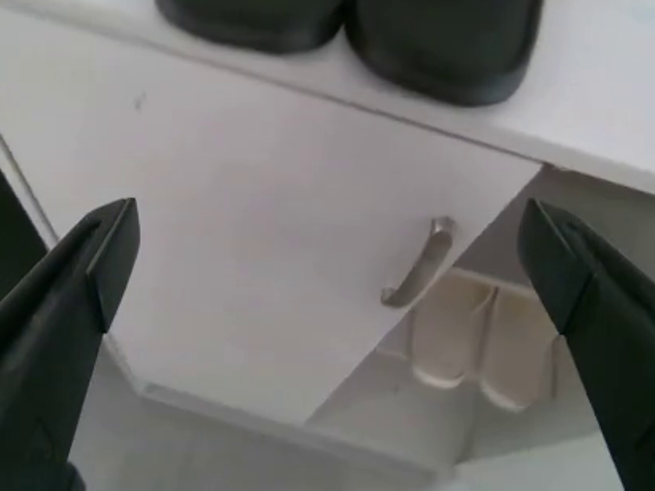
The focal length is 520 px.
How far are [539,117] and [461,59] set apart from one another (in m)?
0.048

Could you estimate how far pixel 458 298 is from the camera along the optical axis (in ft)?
2.204

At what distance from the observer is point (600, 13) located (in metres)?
0.292

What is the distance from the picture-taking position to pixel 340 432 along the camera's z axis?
818 millimetres

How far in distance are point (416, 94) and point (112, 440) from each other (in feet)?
2.920

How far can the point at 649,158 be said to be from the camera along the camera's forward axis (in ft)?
0.771

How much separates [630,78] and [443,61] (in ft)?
0.378

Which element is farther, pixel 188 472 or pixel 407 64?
pixel 188 472

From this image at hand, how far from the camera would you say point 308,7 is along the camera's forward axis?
21.6 centimetres

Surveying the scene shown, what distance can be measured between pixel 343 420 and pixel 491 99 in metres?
0.691

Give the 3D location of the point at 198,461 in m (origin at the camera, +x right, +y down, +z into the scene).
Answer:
(-0.228, 0.379, 0.906)

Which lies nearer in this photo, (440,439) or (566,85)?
(566,85)

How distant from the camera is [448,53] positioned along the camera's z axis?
216mm

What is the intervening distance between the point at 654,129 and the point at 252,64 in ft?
0.609

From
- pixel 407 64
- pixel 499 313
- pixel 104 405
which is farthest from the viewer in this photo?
pixel 104 405

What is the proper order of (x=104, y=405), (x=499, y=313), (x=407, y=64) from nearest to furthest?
(x=407, y=64) < (x=499, y=313) < (x=104, y=405)

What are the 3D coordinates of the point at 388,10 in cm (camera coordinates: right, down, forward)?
(2.5, -9.9, 21.9)

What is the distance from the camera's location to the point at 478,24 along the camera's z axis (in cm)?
22.2

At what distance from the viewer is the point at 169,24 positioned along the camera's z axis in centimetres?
22.3

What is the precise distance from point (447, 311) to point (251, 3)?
0.526 meters

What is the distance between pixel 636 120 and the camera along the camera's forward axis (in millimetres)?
249

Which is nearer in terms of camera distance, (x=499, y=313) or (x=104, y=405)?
(x=499, y=313)

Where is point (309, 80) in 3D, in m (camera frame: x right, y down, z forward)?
(-0.008, -0.072, 0.225)
